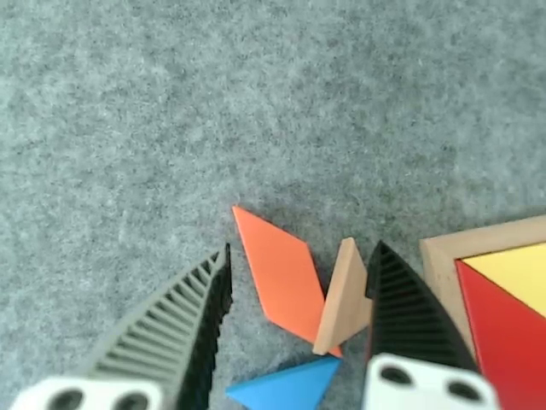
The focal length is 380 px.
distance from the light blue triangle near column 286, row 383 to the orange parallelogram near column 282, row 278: 0.04 meters
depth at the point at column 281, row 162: 0.17 meters
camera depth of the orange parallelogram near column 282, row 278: 0.16 meters
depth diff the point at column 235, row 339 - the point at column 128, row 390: 0.09 meters
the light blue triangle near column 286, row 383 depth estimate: 0.15 meters
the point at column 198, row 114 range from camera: 0.17 meters
